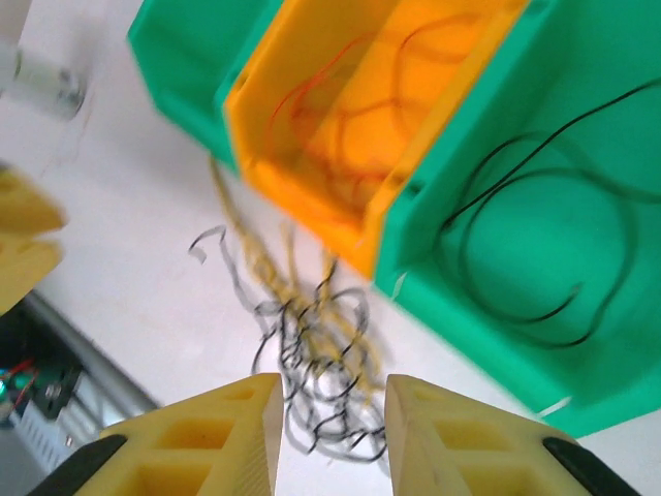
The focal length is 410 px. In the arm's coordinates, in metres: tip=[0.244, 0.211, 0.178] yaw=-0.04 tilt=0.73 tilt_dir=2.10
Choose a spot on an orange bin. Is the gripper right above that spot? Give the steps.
Orange bin: pixel (349, 87)
Spot straight below the gripper: (443, 342)
Gap right in the image ≈ -0.064 m
Gap up in the image ≈ 0.170 m
Image right, in the arm's axes = (cos(yaw), sin(yaw)) = (cos(-0.04), sin(-0.04)) = (0.999, -0.040)
Image up, in the arm's axes = (-sin(yaw), cos(yaw)) = (0.040, 0.999)
Move = gap right · image right + gap up · image up = -0.064 · (0.999, -0.040) + 0.170 · (0.040, 0.999) = (-0.057, 0.172) m
New position = tip + move = (0.244, 0.211) + (-0.057, 0.172) = (0.187, 0.383) m
Length of the move = √((-0.057)² + 0.172²) = 0.181 m
Lined up (within 0.02 m)? 0.181 ≥ 0.02, so no
